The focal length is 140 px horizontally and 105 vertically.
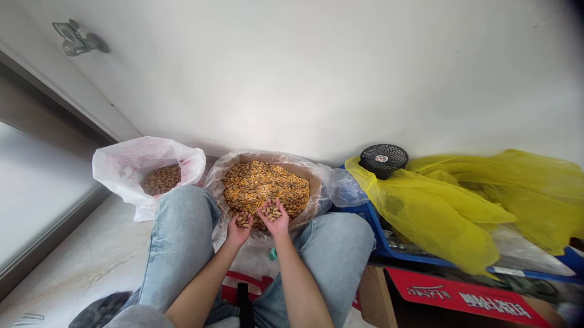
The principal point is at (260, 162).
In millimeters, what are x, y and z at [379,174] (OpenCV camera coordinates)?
(482, 64, 581)

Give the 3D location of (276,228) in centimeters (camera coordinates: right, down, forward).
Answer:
(4.9, 26.5, 43.2)

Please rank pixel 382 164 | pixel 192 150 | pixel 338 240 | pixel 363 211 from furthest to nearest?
pixel 192 150
pixel 382 164
pixel 363 211
pixel 338 240

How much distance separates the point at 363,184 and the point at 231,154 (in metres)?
0.549

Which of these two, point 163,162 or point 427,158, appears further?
point 163,162

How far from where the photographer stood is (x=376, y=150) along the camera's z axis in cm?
57.5

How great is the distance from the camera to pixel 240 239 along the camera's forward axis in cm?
39.9

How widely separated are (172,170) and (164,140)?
0.953ft

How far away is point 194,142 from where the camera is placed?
756 millimetres

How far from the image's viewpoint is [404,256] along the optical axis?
0.391 metres

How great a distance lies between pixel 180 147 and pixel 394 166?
0.881 m

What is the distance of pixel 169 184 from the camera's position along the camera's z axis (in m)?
0.764

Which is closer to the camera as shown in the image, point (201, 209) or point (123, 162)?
point (201, 209)

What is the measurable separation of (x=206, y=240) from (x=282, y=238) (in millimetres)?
205

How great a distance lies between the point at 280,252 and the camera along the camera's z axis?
37.0 cm

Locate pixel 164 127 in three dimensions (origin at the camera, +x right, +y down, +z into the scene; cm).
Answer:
(-45.3, -22.4, 68.0)

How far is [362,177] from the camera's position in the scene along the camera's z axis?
1.728 ft

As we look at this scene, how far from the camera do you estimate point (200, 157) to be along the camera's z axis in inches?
25.14

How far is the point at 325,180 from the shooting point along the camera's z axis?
604 millimetres

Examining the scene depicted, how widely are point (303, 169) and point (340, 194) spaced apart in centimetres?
21.7

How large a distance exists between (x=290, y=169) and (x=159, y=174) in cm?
72.3

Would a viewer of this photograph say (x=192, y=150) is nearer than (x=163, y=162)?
Yes

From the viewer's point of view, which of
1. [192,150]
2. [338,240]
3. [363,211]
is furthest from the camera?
[192,150]
